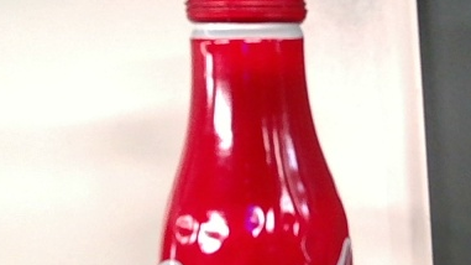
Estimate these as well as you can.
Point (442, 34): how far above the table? Point (442, 34) is 0.0 centimetres above the table.
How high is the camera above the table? The lens's height over the table is 28.2 centimetres.
